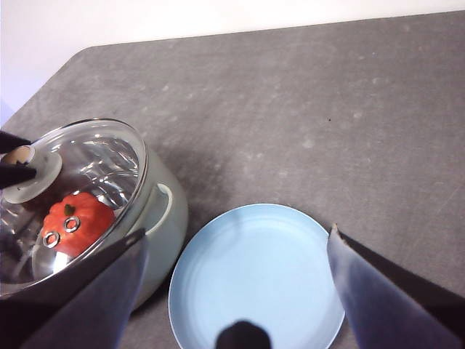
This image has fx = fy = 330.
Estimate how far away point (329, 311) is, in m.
0.335
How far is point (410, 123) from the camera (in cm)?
45.9
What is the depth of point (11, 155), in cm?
34.4
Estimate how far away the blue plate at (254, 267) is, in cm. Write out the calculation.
Physical span ≈ 14.0 cm
Edges: (256, 204), (256, 325)
Span in the image = 325 - 204 = 121 px
Distance = focal length * physical span / span in the image = 330 * 14.0 / 121 = 38.2 cm
